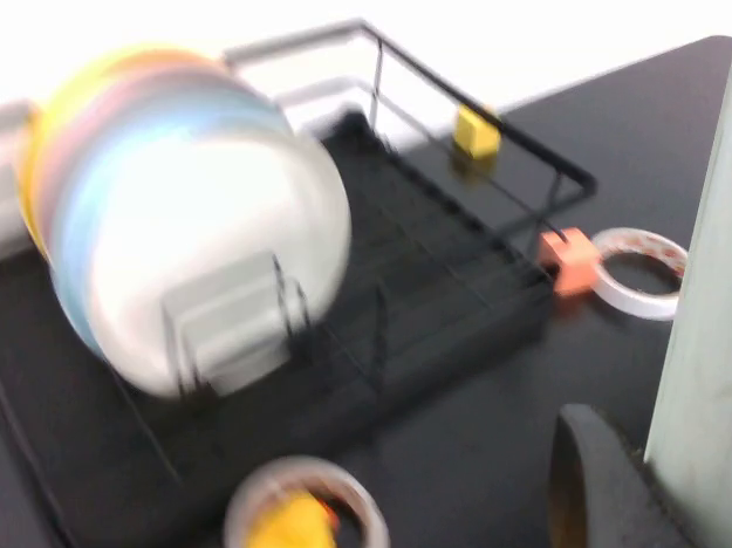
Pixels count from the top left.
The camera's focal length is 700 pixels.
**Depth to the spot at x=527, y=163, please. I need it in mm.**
The camera is 798 mm from the spot at x=527, y=163.

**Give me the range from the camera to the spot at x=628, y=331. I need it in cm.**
Close to 60.6 cm.

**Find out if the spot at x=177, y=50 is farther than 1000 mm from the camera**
No

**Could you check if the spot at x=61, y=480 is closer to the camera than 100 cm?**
Yes

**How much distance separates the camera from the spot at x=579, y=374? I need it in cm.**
Roughly 57.1 cm from the viewpoint.

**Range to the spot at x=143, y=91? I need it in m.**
It's roughly 0.468 m from the lens.

